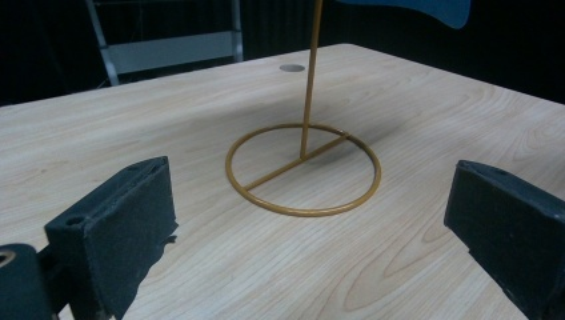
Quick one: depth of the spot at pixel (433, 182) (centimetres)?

about 28.1 centimetres

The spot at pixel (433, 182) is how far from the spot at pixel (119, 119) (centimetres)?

about 37.9 centimetres

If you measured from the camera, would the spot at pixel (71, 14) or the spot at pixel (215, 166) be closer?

the spot at pixel (215, 166)

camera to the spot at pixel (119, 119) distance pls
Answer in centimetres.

about 37.3 centimetres

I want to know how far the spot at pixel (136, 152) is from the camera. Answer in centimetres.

about 31.1 centimetres

